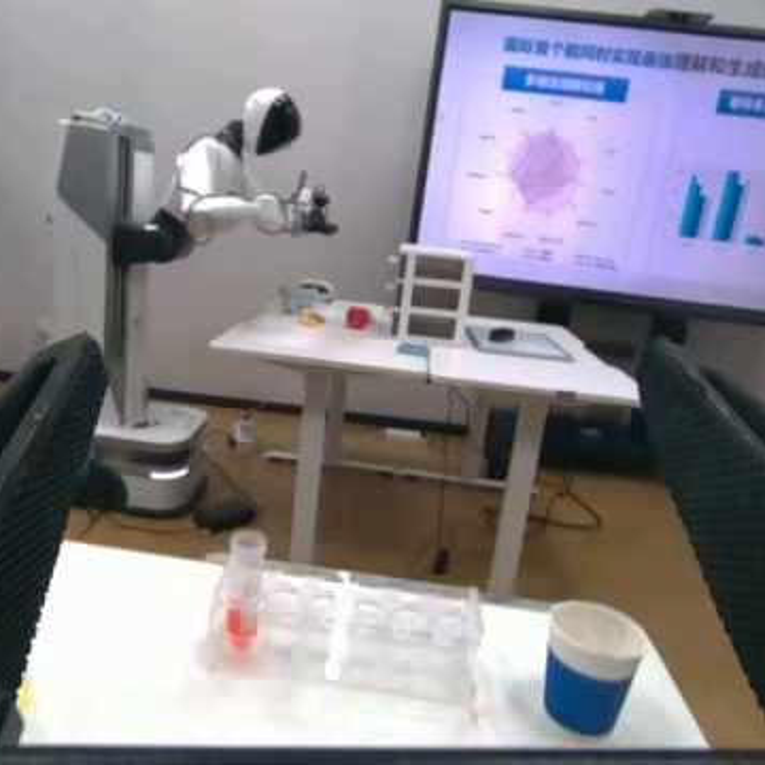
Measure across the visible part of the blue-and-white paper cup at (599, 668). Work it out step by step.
Physical span ≈ 6.8 cm
Edge pixels: (546, 664), (635, 672)
Span in pixels = √((635 − 546)² + (672 − 664)²) = 89 px
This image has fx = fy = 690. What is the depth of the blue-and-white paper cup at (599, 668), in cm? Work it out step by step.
Distance = focal length × physical span ÷ span in pixels = 690 × 6.8 ÷ 89 = 52.7 cm
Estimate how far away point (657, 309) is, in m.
3.057
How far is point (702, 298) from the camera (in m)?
3.010
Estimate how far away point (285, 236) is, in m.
3.495
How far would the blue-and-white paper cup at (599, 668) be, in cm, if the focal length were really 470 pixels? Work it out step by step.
Distance = focal length × physical span ÷ span in pixels = 470 × 6.8 ÷ 89 = 35.9 cm
